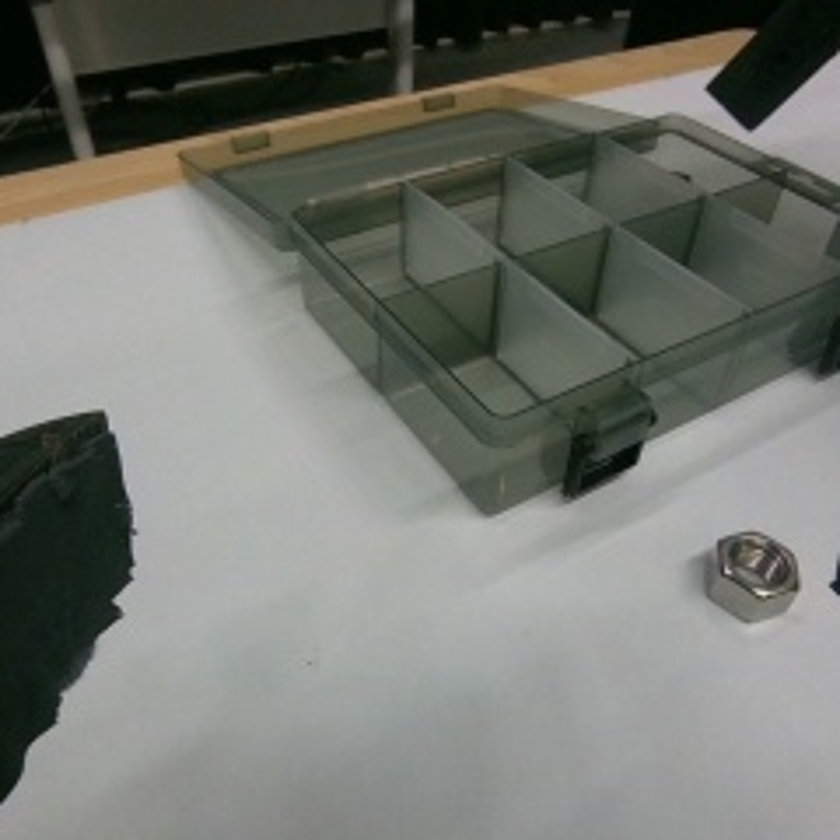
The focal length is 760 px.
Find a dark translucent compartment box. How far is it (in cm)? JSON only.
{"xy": [582, 271], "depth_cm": 27.7}
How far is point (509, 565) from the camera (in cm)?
21.3
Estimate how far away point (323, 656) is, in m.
0.193
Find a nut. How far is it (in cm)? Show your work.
Position in the image: (750, 568)
Edges: (735, 615), (772, 540)
Span in the image = √((772 - 735)² + (615 - 540)²) = 84 px
Physical span ≈ 2.3 cm
Distance = focal length · physical span / span in the image = 760 · 2.3 / 84 = 20.8 cm
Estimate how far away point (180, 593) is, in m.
0.206
